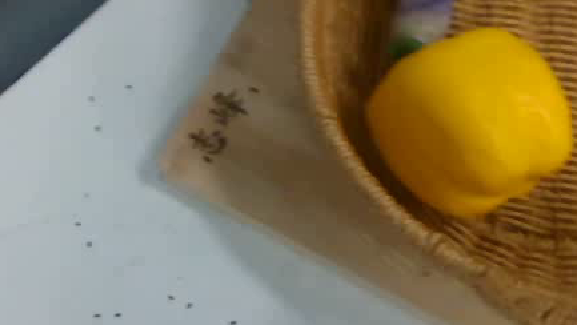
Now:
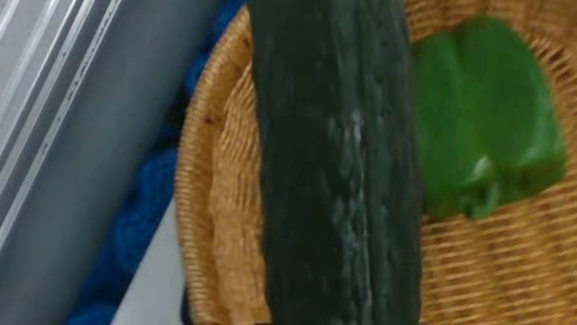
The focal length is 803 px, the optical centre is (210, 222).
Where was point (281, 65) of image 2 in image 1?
out of view
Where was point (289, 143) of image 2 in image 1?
out of view
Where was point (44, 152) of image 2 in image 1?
out of view
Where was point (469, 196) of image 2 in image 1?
out of view
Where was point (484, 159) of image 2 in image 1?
out of view
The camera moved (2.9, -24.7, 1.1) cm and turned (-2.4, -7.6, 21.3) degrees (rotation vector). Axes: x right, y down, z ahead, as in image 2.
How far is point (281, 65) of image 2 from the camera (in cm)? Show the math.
Match in image 1: out of view, so can't triangulate
Depth by eye ≈ 14.9 cm
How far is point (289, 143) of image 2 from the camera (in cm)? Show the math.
Match in image 1: out of view, so can't triangulate
Depth by eye ≈ 14.8 cm
